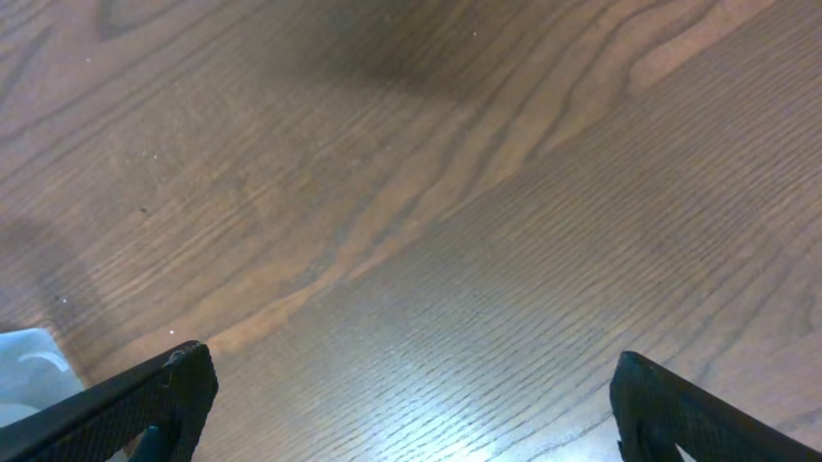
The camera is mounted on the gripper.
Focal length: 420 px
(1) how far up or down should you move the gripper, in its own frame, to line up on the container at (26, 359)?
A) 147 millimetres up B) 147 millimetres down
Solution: B)
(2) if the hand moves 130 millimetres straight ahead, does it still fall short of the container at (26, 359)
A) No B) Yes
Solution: B)
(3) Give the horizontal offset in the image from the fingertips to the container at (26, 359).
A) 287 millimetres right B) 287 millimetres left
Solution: B)
